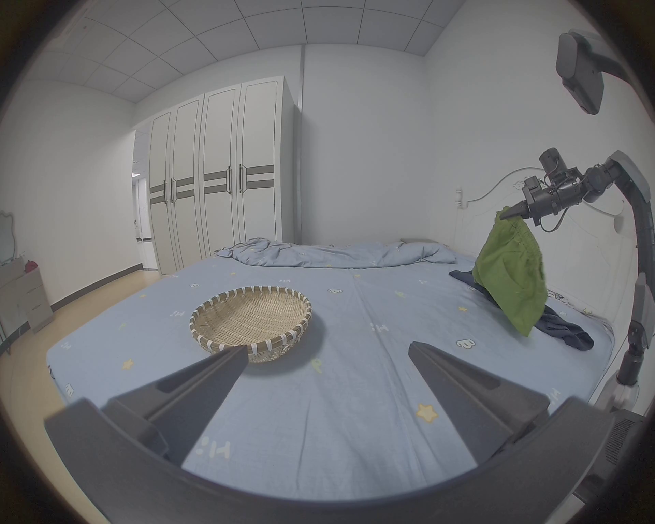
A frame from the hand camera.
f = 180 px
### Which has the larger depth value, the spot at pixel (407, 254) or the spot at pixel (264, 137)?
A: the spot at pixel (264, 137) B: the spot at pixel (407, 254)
A

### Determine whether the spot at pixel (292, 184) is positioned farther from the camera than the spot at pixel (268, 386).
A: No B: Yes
B

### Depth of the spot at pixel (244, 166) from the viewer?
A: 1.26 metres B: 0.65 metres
A

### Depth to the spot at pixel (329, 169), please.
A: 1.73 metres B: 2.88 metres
A

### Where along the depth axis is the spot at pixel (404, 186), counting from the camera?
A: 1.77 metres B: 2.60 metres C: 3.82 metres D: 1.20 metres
A

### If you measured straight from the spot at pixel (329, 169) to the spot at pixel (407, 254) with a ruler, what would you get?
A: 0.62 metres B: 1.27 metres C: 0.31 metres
B

